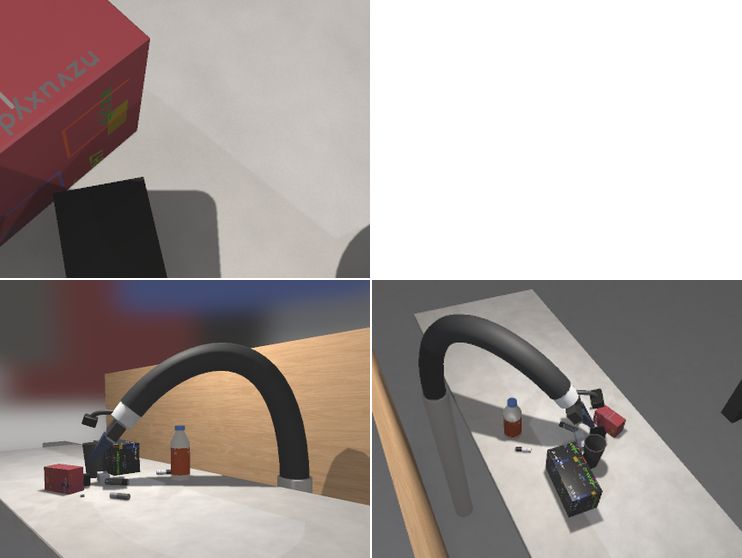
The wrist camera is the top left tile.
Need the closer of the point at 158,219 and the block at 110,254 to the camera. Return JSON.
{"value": "block at 110,254"}
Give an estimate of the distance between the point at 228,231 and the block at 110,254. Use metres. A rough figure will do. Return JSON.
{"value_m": 0.06}
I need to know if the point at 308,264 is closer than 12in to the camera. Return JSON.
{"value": true}
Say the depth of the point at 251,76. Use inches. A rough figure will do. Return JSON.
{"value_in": 8}
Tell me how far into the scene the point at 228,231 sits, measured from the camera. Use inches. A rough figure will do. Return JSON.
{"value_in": 7}
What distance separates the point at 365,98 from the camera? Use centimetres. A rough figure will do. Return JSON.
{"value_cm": 21}
